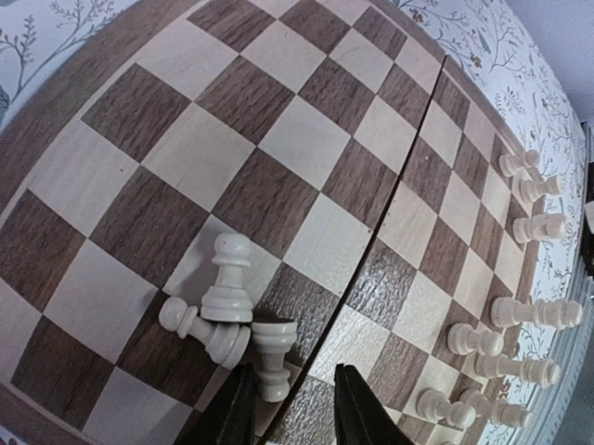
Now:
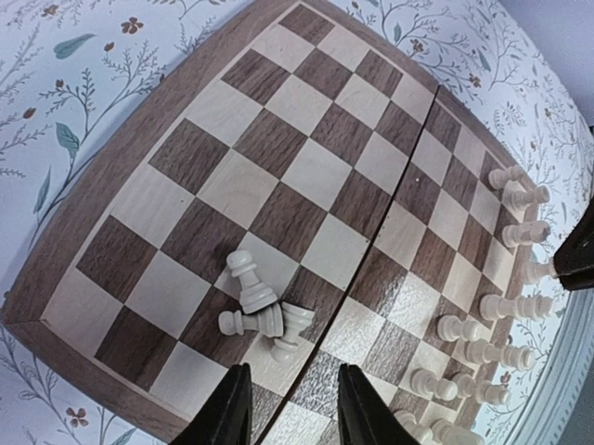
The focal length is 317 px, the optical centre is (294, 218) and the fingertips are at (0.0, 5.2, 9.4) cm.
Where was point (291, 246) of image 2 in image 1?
[270, 236]
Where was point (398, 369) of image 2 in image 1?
[403, 391]
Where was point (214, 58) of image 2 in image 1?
out of view
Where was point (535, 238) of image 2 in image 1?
[553, 233]
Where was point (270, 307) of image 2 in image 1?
[237, 326]
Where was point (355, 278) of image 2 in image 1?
[355, 280]
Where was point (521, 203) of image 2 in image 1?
[531, 194]
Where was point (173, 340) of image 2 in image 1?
[108, 365]
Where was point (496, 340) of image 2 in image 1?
[505, 349]
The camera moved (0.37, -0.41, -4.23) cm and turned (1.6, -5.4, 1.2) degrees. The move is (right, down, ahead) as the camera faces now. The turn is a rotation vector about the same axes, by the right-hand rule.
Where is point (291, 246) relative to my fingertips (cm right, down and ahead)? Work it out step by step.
Same point in image 1: (270, 236)
Lens distortion: small
Corrected for the turn = (270, 236) rotated by (-1.6, 5.4, -1.2) degrees = (300, 245)
Parallax in x = 300 − 291 = 9 px, too small to triangulate
Depth by eye ≈ 15.4 cm
Right of the camera = (x − centre x) × depth ÷ focal length = (291 − 294) × 15.4 ÷ 317 = -0.1 cm
Down from the camera = (y − centre y) × depth ÷ focal length = (246 − 218) × 15.4 ÷ 317 = 1.4 cm
Offset = (right, down, depth) − fingertips = (-0.1, 1.4, 15.4) − (0.0, 5.2, 9.4) = (-0.1, -3.8, 6.0) cm
Between the fingers? no
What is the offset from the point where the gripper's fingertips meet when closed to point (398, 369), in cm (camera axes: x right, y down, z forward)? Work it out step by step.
Same point in image 1: (403, 391)
Lens distortion: significant, but it mostly cancels in the depth
Corrected for the turn = (403, 391) rotated by (-1.6, 5.4, -1.2) degrees = (444, 407)
Parallax in x = 444 − 398 = 46 px
Pixels from centre = 444 − 294 = 150 px
Depth = (focal length × move right − pixels from centre × move ahead) ÷ parallax = (317 × 0.37 − 150 × (-4.23)) ÷ 46 = (117.29 − (-634.5)) ÷ 46 = 751.79 ÷ 46 = 16.3 cm
Right of the camera ≈ 6.0 cm
Down from the camera ≈ 8.8 cm
Offset = (right, down, depth) − fingertips = (6.0, 8.8, 16.3) − (0.0, 5.2, 9.4) = (6.0, 3.6, 6.9) cm
Between the fingers? no
